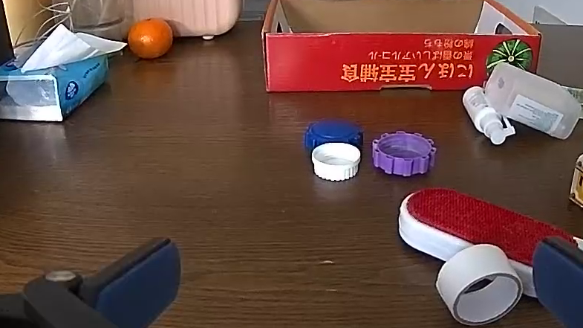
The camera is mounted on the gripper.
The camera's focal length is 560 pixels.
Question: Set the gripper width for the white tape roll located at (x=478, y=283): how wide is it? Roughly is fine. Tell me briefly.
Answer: Around 4 cm, I'd say.

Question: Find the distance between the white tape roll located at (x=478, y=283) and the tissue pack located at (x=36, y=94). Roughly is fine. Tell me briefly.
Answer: Around 49 cm.

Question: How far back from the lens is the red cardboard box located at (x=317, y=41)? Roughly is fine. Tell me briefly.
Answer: Approximately 62 cm.

